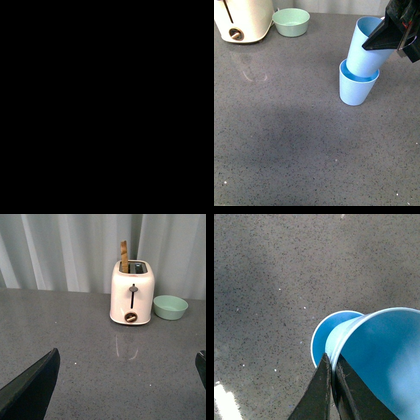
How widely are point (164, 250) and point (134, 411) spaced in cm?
58.8

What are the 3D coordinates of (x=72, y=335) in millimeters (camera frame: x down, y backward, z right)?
(55, -523, -91)

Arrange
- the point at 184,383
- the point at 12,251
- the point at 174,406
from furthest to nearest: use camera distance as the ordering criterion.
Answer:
the point at 12,251 > the point at 184,383 > the point at 174,406

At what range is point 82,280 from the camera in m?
0.766

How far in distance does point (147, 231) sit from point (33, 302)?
1.716 ft

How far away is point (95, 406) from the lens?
12.87 inches

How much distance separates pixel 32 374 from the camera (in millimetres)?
76

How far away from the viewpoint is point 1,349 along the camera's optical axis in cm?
47.3

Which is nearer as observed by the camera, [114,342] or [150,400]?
[150,400]

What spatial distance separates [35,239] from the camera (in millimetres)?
683

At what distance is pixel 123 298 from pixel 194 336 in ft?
0.805

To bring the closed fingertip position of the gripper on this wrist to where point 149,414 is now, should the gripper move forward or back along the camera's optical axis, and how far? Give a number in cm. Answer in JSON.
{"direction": "forward", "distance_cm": 21.0}

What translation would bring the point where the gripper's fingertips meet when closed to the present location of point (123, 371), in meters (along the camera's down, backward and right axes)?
(0.105, -0.298, 0.035)

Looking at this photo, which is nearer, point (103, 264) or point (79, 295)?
point (103, 264)

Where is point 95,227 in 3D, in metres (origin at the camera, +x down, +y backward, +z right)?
(-0.344, -0.661, -0.030)

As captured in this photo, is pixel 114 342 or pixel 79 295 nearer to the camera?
pixel 114 342

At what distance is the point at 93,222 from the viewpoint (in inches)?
25.66

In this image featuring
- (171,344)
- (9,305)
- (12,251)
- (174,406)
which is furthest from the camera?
(12,251)

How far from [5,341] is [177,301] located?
0.594 metres

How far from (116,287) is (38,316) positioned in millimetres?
309

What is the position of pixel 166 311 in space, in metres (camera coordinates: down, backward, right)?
(-0.018, -0.565, 0.213)

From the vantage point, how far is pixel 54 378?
93 mm

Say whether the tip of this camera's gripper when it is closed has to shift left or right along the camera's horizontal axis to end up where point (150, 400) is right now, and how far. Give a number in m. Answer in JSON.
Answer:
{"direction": "right", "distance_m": 0.082}

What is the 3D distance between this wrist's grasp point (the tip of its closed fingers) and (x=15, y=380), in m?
0.058

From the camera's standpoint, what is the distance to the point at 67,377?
386 mm

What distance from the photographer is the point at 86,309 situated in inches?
26.10

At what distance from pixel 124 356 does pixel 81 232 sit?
1.622ft
